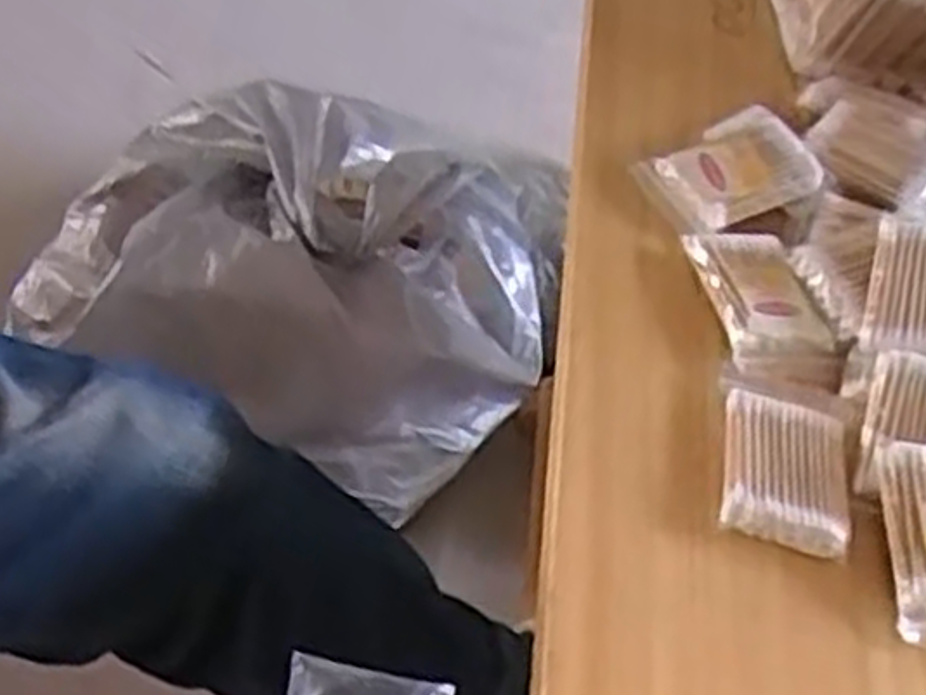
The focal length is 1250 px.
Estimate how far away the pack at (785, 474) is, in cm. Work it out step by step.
Edges: (727, 363), (842, 559)
Real size ~ 10.4 cm
Size in the image = sqrt((842 - 727)**2 + (559 - 363)**2) = 227 px
Distance = focal length * real size / size in the image = 1250 * 10.4 / 227 = 57.3 cm
